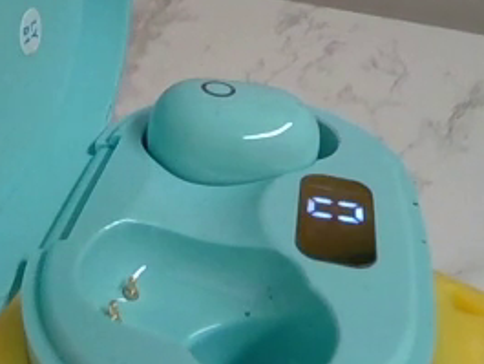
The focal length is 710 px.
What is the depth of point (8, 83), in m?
0.078
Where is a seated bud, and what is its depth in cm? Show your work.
Location: (225, 130)
Endpoints: (145, 133), (320, 133)
Span in the image = 320 − 145 = 175 px
Real span ≈ 2.1 cm
Depth = focal length × real span ÷ span in the image = 710 × 2.1 ÷ 175 = 8.5 cm
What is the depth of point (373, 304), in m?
0.064
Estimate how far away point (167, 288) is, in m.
0.070
